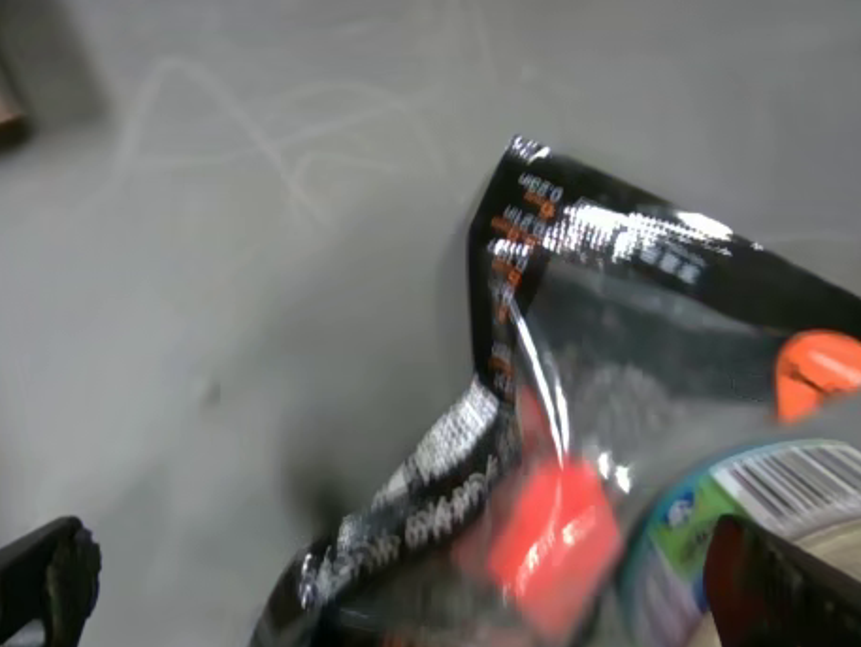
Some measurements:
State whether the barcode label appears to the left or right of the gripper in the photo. right
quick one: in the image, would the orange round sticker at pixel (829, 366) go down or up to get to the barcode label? down
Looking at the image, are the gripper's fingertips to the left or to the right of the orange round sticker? left
